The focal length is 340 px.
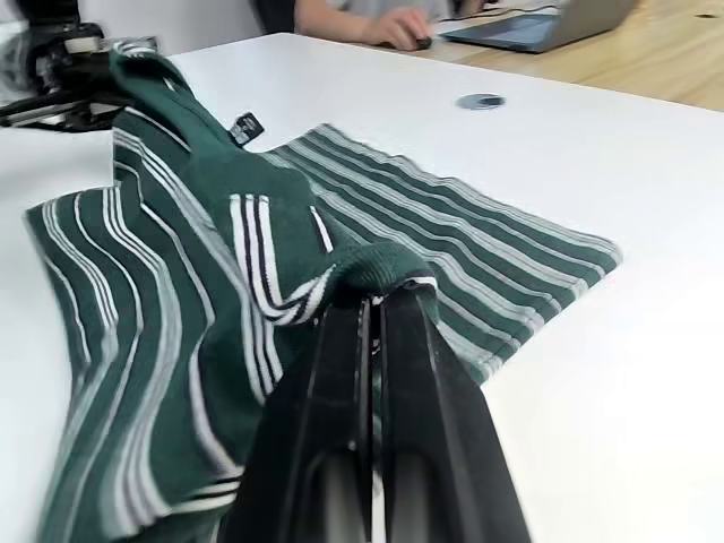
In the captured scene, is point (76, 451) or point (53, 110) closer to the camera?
point (76, 451)

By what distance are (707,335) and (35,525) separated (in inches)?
11.89

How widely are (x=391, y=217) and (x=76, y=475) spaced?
0.221 metres

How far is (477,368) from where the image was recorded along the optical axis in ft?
0.527

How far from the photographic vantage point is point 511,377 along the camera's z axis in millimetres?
155

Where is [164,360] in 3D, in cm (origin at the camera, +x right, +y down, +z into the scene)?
(-10.4, 3.8, 17.8)

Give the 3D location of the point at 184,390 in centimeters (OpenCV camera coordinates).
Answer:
(-8.3, 4.8, 15.7)

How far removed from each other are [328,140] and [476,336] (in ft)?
0.901

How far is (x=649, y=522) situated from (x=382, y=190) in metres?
0.242

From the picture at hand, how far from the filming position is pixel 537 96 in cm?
39.8

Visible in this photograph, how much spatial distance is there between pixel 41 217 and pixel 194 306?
20.4 centimetres

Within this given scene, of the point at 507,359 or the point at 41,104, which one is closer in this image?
the point at 507,359

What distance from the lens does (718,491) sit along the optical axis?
11.6cm

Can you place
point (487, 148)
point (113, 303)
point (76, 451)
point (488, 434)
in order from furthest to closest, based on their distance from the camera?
1. point (487, 148)
2. point (113, 303)
3. point (76, 451)
4. point (488, 434)

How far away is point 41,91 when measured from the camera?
227 millimetres

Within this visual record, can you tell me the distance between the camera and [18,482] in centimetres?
14.1

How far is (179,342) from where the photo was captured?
18.4cm

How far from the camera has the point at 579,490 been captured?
0.398 ft

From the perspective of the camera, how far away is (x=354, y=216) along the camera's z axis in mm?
257

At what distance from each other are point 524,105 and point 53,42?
0.419m

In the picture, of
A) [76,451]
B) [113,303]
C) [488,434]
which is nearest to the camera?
[488,434]

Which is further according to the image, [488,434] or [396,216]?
[396,216]

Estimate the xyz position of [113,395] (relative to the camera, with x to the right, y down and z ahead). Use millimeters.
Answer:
(-126, 54, 171)
